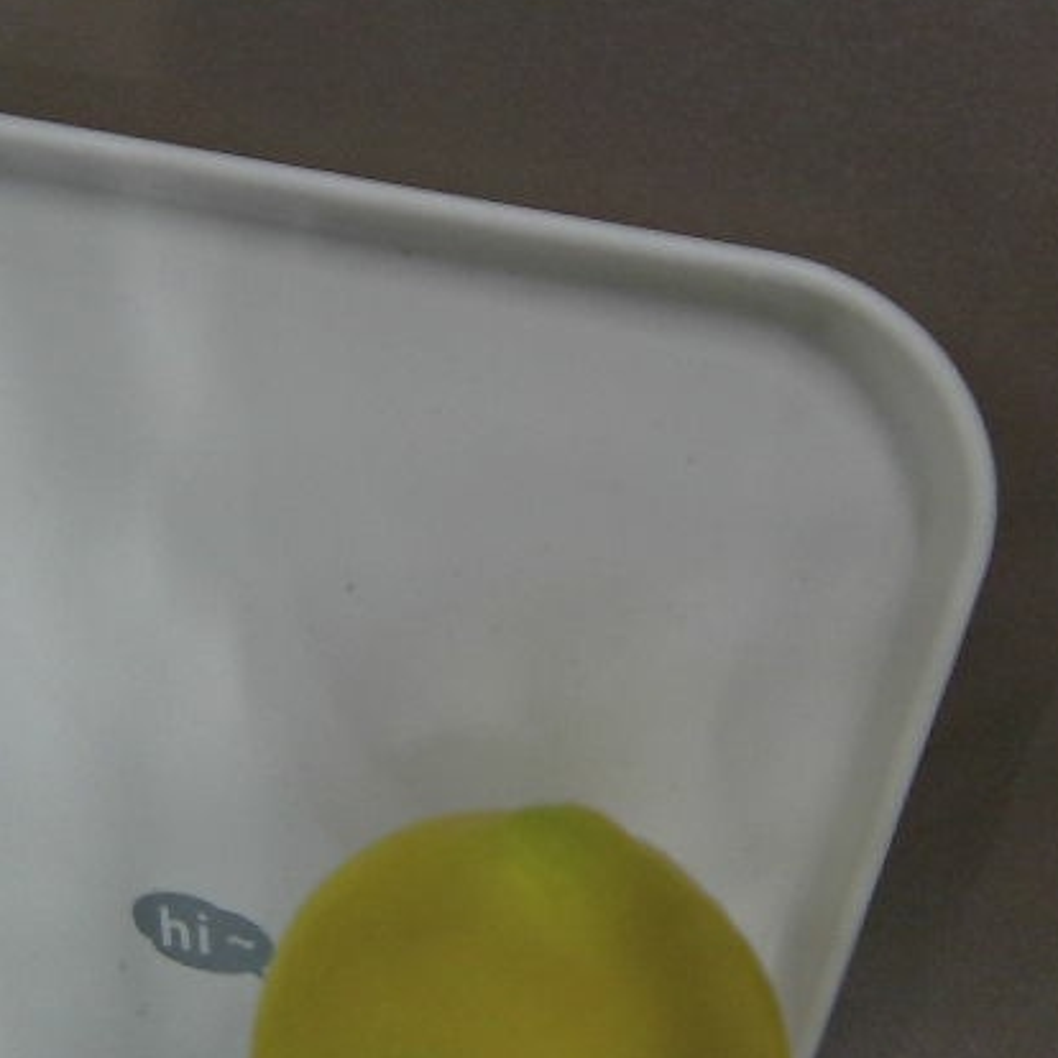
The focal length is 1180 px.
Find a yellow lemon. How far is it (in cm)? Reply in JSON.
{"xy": [517, 969], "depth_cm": 12.3}
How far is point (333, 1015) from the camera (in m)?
0.128
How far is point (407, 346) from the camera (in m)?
0.174
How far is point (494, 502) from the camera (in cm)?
17.7
